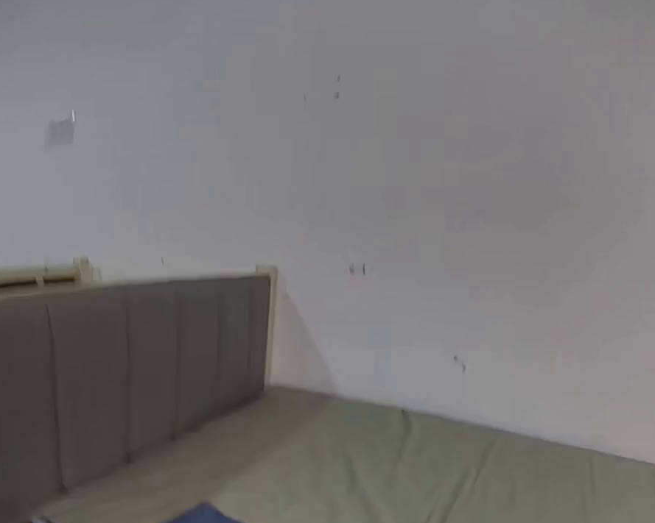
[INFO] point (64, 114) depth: 1.63 m
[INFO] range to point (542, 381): 1.07 m
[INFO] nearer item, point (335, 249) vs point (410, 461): point (410, 461)
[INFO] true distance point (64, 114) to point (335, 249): 1.41 m
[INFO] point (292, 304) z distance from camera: 1.29 m
